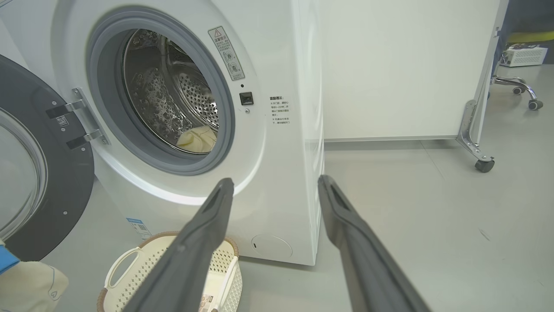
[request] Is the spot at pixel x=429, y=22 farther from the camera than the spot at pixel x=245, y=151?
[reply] Yes
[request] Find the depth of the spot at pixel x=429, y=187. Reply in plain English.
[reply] Roughly 0.770 m.
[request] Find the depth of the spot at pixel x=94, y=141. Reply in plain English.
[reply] 0.513 m from the camera.
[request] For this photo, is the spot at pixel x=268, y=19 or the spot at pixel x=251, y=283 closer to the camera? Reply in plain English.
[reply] The spot at pixel x=268, y=19, it seems.
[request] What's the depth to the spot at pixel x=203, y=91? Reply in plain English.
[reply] About 0.735 m.
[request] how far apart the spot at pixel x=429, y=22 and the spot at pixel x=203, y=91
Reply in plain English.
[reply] Roughly 0.818 m.
